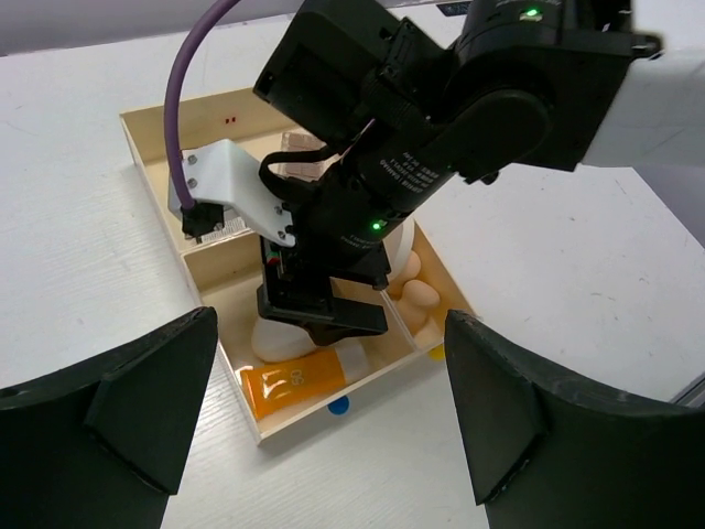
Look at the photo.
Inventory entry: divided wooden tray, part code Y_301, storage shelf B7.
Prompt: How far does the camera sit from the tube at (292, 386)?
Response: 39.1 centimeters.

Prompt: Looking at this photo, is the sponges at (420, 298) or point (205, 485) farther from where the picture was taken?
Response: The sponges at (420, 298).

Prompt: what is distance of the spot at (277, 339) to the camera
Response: 40.4 centimeters.

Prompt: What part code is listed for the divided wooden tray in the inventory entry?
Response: The part code listed for the tray is Y_301.

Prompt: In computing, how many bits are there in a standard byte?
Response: Eight bits

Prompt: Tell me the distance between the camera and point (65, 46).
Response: 55.4 centimeters.

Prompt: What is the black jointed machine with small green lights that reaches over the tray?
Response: A robot arm

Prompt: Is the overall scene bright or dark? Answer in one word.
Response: Bright

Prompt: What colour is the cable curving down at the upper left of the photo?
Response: Purple

